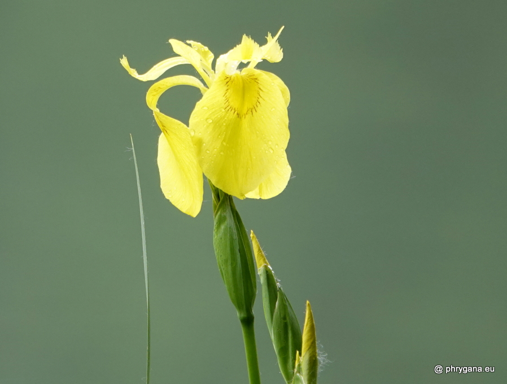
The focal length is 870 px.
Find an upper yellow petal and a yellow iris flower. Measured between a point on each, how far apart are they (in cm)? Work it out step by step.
Upper yellow petal: at (240, 130), depth ≈ 35.5 cm
Yellow iris flower: at (223, 123), depth ≈ 35.3 cm
Difference across the image ≈ 0.8 cm
Depth difference = 35.5 - 35.3 = 0.2 cm
Straight-line distance = sqrt(difference across the image^2 + depth difference^2) = sqrt(0.8^2 + 0.2^2) = 0.8 cm
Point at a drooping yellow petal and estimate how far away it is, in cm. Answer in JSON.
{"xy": [176, 152], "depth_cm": 36.6}
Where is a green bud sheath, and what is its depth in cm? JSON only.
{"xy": [233, 253], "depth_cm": 36.4}
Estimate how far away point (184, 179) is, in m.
0.370
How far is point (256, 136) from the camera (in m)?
0.354
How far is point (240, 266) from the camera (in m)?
0.361
